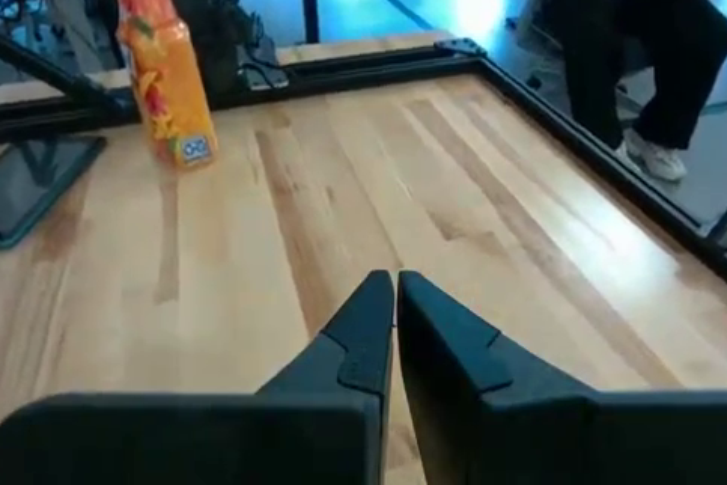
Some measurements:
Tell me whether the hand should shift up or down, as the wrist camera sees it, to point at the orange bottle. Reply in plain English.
In this camera frame, the fingers aim at the orange bottle once they move up.
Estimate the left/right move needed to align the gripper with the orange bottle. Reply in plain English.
The arm's lateral step to align the jaws with the orange bottle is 204 mm left.
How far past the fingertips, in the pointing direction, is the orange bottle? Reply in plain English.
For the fingertips to be even with the orange bottle, the arm must advance 399 mm.
